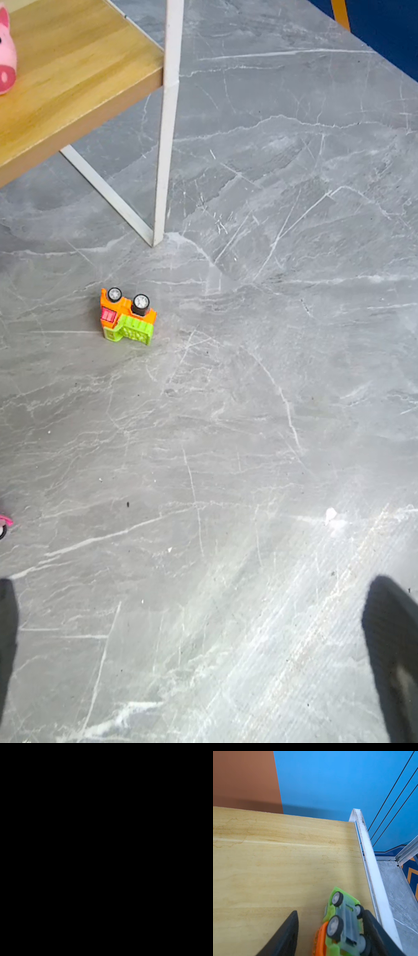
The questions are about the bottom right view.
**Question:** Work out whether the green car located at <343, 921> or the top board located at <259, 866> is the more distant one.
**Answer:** the top board

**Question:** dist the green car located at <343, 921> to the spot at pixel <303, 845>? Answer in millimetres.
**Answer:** about 100 millimetres

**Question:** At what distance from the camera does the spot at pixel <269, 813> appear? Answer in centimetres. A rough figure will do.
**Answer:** about 18 centimetres

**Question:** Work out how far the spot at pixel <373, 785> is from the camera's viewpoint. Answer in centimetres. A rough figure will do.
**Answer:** about 30 centimetres

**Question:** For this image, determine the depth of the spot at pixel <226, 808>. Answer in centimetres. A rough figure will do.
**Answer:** about 18 centimetres

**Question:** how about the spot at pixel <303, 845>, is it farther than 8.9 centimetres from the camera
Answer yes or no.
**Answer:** yes

